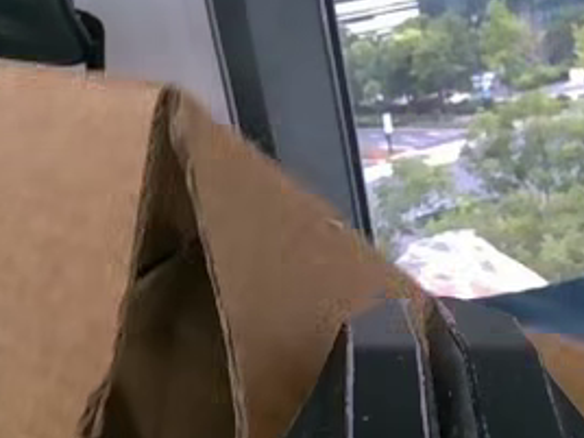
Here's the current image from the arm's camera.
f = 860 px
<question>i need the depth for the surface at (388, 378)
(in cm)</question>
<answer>About 7.6 centimetres from the camera.</answer>
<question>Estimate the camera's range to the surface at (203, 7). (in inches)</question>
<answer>The depth is 35.6 inches.</answer>
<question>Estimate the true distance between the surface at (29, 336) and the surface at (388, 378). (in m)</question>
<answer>Roughly 0.044 metres in a straight line.</answer>
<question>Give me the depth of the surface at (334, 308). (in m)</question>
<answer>Close to 0.100 metres.</answer>
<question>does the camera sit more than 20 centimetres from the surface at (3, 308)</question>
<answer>No</answer>
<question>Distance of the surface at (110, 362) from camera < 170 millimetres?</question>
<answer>Yes</answer>
